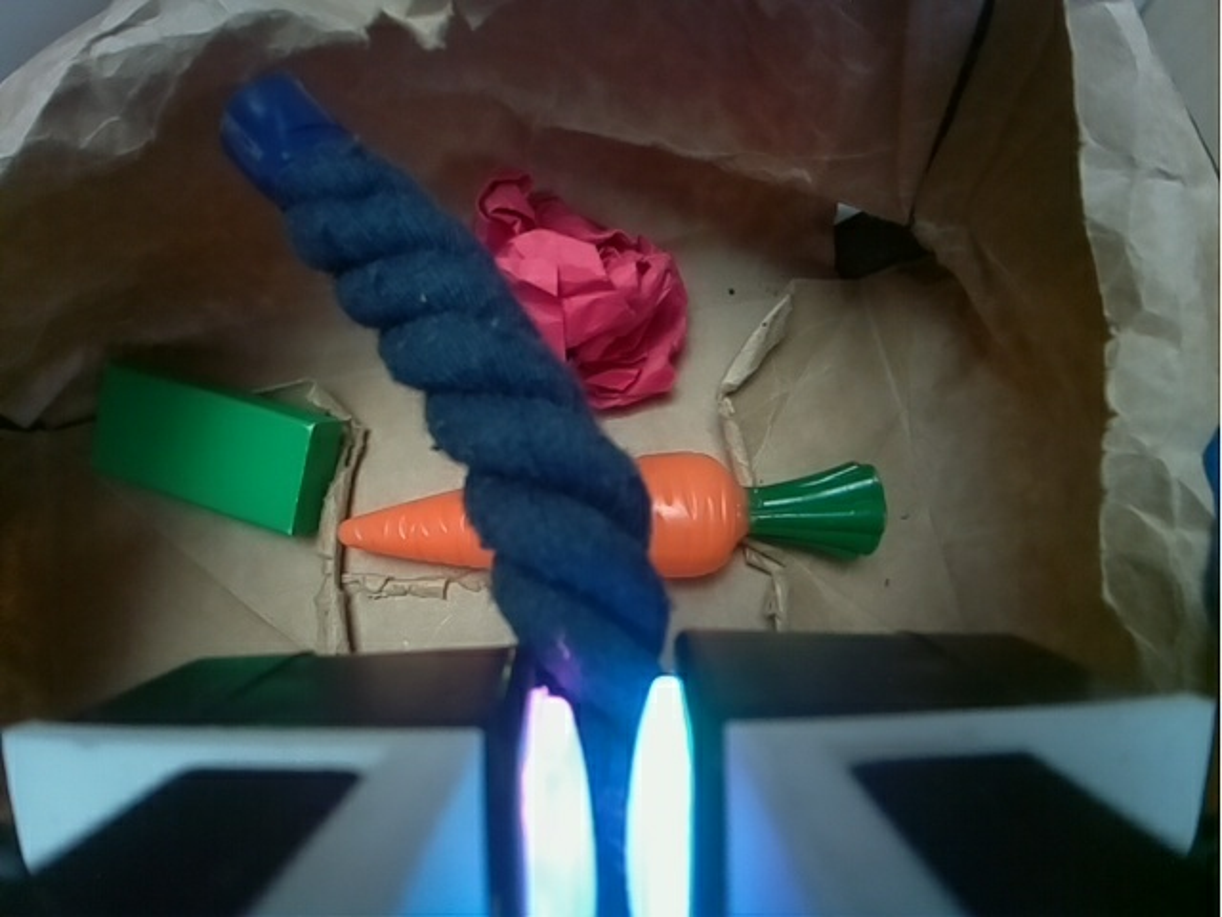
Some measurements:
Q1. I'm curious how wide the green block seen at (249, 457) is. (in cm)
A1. Width-wise, the green block seen at (249, 457) comes in at 2.9 centimetres.

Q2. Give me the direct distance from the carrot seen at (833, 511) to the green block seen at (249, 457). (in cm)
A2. The 3D distance between the carrot seen at (833, 511) and the green block seen at (249, 457) comes to 14.0 centimetres.

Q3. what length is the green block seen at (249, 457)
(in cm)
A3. The actual length of the green block seen at (249, 457) is close to 6.2 centimetres.

